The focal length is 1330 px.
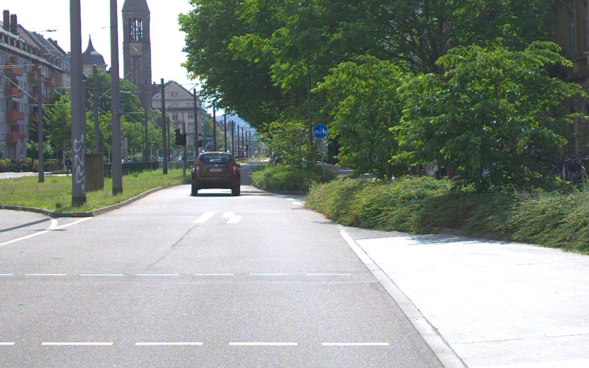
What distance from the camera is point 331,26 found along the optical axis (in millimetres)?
56563

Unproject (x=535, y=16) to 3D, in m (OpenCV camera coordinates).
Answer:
(9.44, -6.54, 51.95)

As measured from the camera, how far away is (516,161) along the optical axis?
2311cm

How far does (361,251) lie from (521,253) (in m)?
2.76

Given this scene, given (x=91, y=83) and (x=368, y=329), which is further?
(x=91, y=83)

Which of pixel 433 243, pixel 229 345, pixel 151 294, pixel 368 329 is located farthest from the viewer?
pixel 433 243

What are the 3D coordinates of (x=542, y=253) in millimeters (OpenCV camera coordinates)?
(3339, 922, 17860)

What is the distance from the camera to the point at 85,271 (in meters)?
16.7

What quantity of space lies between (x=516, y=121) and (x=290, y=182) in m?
29.7

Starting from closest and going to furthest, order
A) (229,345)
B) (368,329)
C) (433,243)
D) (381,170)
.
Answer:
1. (229,345)
2. (368,329)
3. (433,243)
4. (381,170)

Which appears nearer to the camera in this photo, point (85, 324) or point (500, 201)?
point (85, 324)

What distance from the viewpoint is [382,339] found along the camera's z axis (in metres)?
10.5

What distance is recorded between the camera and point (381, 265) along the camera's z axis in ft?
57.2

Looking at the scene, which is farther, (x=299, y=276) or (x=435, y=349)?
(x=299, y=276)

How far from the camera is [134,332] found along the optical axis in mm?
10847

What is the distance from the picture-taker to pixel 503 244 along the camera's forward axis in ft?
64.9

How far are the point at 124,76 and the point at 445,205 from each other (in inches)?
889

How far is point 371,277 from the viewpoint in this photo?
51.9ft

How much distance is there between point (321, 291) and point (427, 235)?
9.03 metres

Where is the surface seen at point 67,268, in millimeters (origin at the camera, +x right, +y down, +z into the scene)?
(-2917, 1076, 17086)

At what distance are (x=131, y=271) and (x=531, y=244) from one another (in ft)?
20.3

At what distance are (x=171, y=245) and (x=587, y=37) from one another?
3730cm

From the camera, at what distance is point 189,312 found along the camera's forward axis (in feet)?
39.9
